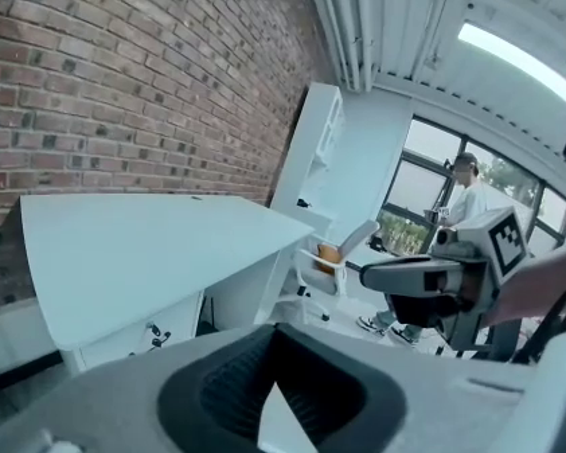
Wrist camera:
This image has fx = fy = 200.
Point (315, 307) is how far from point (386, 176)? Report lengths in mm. around 2017 millimeters
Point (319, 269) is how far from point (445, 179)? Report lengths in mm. around 2574 millimeters
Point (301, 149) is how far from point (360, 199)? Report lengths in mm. around 1376 millimeters
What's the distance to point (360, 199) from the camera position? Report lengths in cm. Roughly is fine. around 267 centimeters
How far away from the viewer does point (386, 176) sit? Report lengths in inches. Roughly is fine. around 100 inches
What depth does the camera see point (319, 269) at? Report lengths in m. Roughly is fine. around 1.35 meters
